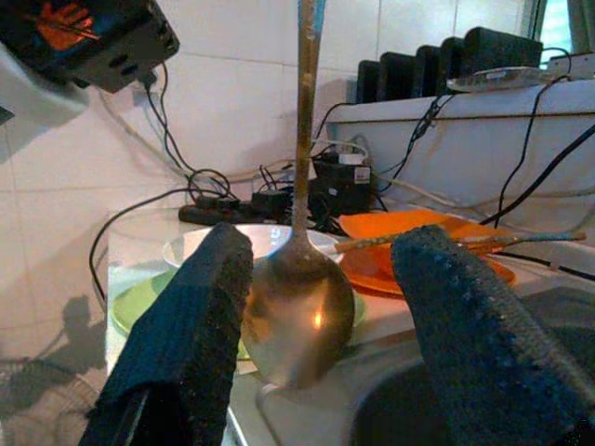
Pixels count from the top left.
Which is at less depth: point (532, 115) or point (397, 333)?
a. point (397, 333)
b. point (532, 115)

a

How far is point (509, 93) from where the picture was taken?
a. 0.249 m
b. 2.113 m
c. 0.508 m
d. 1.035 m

c

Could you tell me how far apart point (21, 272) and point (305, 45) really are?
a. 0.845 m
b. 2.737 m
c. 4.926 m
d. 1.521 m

a

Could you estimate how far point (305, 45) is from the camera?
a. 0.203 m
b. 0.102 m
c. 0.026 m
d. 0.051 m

b

